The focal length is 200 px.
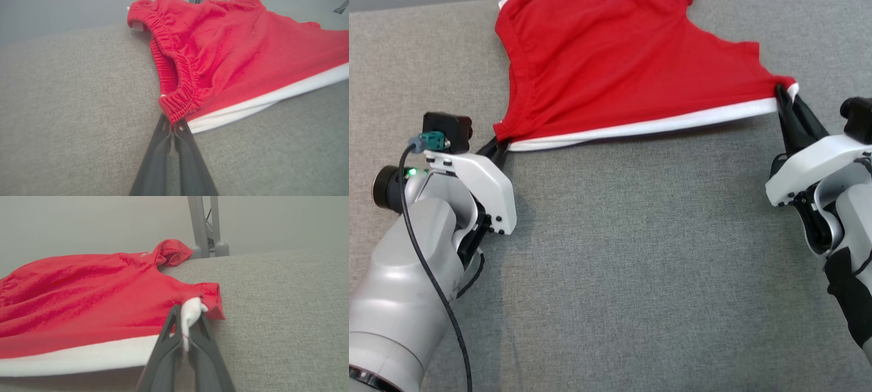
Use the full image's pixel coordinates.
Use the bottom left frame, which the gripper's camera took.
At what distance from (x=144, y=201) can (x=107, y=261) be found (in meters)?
0.279

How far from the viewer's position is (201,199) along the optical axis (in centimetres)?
49.0

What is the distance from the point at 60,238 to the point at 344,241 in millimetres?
773

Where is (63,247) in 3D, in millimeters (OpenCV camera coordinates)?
(-334, -140, 621)

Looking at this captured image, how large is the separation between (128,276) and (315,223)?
18.94 inches

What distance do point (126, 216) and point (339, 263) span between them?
0.473 m

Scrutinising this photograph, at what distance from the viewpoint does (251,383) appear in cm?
13.8

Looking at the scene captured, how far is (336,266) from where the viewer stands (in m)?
0.217

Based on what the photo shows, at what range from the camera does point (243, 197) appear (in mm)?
467

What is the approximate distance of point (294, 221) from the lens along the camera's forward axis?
48.1 cm

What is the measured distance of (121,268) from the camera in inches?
11.24

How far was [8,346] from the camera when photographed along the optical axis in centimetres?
19.1

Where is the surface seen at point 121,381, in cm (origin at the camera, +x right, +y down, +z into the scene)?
(-4.2, 6.8, 16.0)

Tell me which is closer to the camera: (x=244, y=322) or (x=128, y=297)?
(x=244, y=322)

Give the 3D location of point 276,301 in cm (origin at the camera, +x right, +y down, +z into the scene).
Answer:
(9.8, 0.7, 19.2)

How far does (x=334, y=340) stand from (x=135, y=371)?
0.511 feet

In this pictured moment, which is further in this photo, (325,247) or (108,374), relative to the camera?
(325,247)

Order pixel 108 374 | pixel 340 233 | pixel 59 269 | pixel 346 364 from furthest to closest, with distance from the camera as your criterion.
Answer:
1. pixel 340 233
2. pixel 59 269
3. pixel 108 374
4. pixel 346 364

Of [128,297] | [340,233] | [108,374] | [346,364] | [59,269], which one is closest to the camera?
[346,364]

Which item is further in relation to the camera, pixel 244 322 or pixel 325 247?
pixel 325 247

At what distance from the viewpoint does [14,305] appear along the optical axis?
0.801 ft

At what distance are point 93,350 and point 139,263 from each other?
0.149 metres

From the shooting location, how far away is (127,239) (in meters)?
0.575
